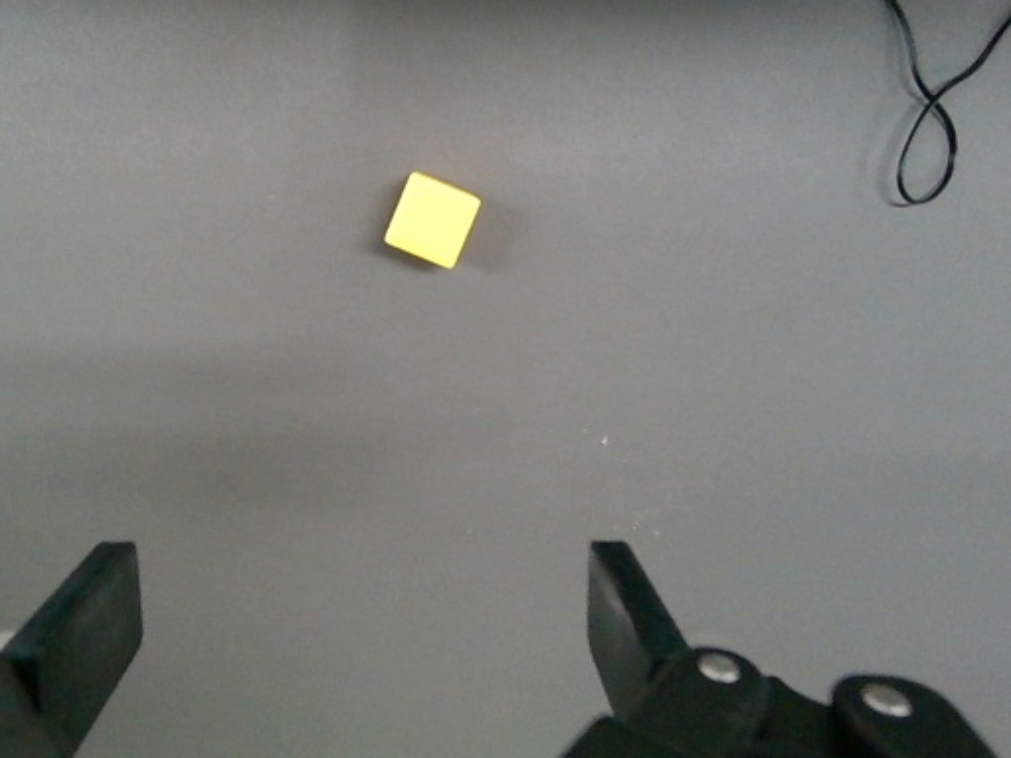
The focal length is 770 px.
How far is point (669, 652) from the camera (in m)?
0.112
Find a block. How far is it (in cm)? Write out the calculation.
Location: (436, 214)
Opposite edges: (417, 257), (446, 185)
Apparent span = sqrt((446 - 417)^2 + (257 - 185)^2) = 78 px
Actual span ≈ 5.1 cm
Depth = focal length * actual span / apparent span = 770 * 5.1 / 78 = 50.3 cm
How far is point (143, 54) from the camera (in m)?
0.549
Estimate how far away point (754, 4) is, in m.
0.526
